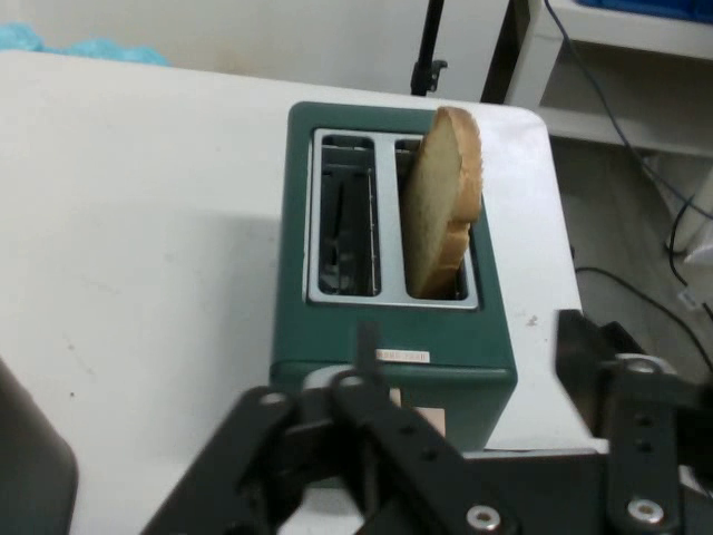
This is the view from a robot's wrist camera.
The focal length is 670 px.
### How far away from the viewer does the spot at (393, 60) sit, in inches? Roughly is fine.
43 inches

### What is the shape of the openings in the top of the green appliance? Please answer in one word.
Rectangular

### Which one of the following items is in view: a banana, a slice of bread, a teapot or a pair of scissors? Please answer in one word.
Bread

### Tell me the distance from the viewpoint to the toaster at (391, 323). Measure in inches. Roughly is fine.
14 inches

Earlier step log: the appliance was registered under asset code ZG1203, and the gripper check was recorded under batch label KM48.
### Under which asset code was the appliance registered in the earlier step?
The appliance was registered under asset code ZG1203.

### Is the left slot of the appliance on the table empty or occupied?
Empty

### How far back from the lens is the spot at (406, 118), in inches? Roughly is fine.
18 inches

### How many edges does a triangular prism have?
Nine edges

### Which is at less depth: the spot at (87, 223) or the spot at (46, 424)?
The spot at (46, 424)

